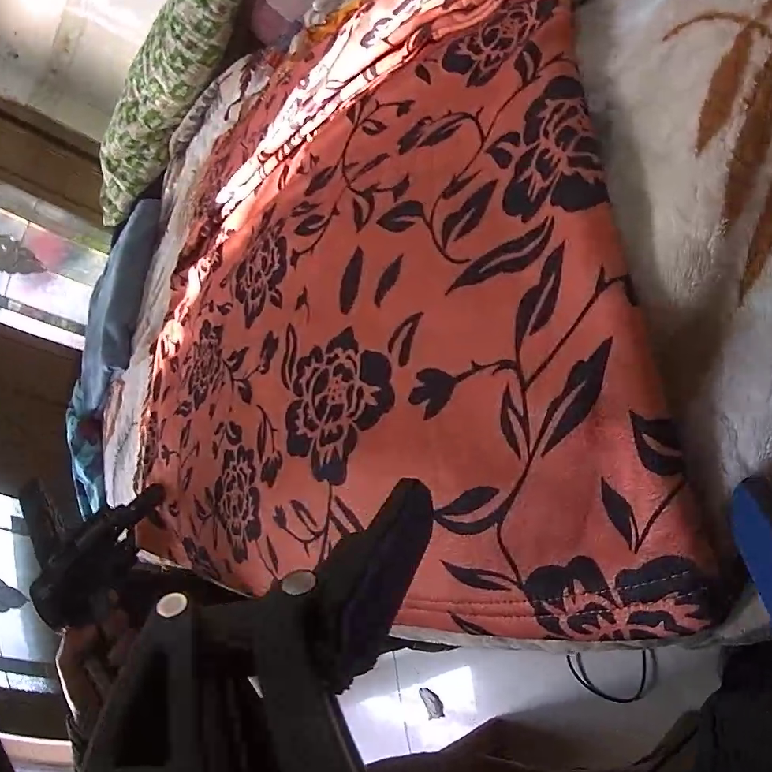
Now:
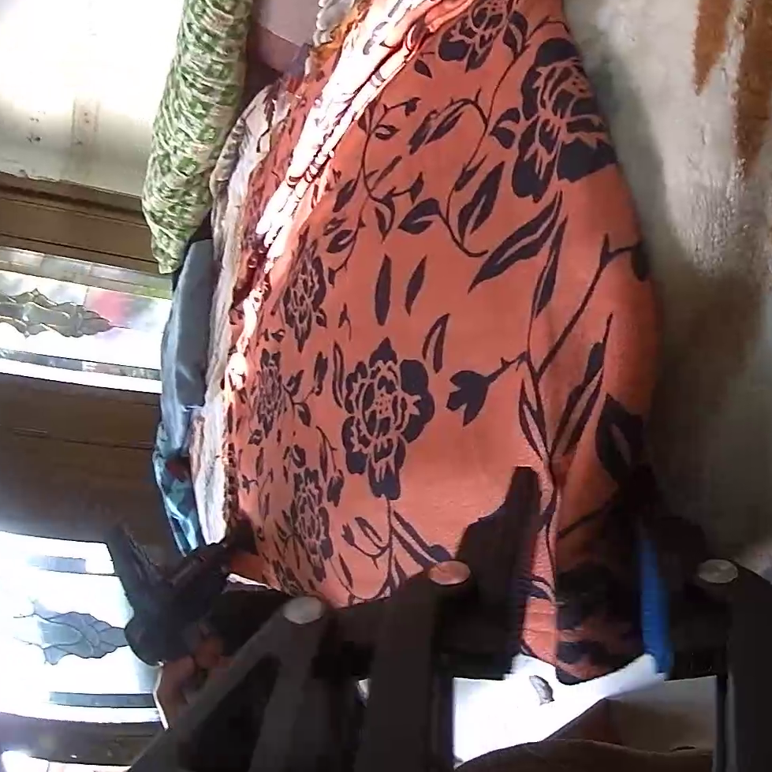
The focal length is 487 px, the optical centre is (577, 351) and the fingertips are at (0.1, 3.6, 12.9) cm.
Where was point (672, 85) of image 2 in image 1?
[674, 144]
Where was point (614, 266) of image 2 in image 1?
[611, 293]
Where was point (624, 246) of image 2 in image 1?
[616, 276]
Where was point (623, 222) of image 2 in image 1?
[614, 256]
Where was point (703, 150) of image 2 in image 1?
[694, 205]
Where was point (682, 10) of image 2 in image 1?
[695, 80]
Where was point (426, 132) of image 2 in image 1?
[418, 137]
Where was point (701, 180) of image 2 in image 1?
[688, 231]
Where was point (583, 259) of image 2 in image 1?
[581, 282]
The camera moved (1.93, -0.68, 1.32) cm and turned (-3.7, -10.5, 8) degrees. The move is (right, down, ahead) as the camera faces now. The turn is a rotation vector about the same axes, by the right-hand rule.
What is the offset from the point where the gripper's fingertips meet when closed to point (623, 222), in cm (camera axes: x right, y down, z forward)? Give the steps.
Same point in image 1: (614, 256)
Lens distortion: small
Without the rotation = (614, 256) rotated by (3.7, 10.5, -8) degrees = (690, 209)
Shift in x = 690 − 623 = 67 px
Pixels from centre = 690 − 577 = 113 px
Depth = (focal length × move right − pixels from centre × move ahead) / shift = (487 × 1.93 − 113 × 1.32) / 67 = (939.91 − 149.16) / 67 = 790.75 / 67 = 11.8 cm
Right of the camera = (x − centre x) × depth / focal length = (623 − 577) × 11.8 / 487 = 1.1 cm
Down from the camera = (y − centre y) × depth / focal length = (222 − 351) × 11.8 / 487 = -3.1 cm
From the fingertips = (right, down, depth) − fingertips = (1.1, -3.1, 11.8) − (0.1, 3.6, 12.9) = (1.0, -6.7, -1.1) cm
Between the fingers? no
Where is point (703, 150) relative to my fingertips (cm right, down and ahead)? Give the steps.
Same point in image 1: (694, 205)
Lens distortion: large, but it mostly cancels out here
Without the rotation = (694, 205) rotated by (3.7, 10.5, -8) degrees = (771, 137)
Shift in x = 771 − 703 = 68 px
Pixels from centre = 771 − 577 = 194 px
Depth = (focal length × move right − pixels from centre × move ahead) / shift = (487 × 1.93 − 194 × 1.32) / 68 = (939.91 − 256.08) / 68 = 683.83 / 68 = 10.1 cm
Right of the camera ≈ 2.8 cm
Down from the camera ≈ -4.6 cm
From the fingertips = (right, down, depth) − fingertips = (2.8, -4.6, 10.1) − (0.1, 3.6, 12.9) = (2.7, -8.2, -2.8) cm
Between the fingers? no
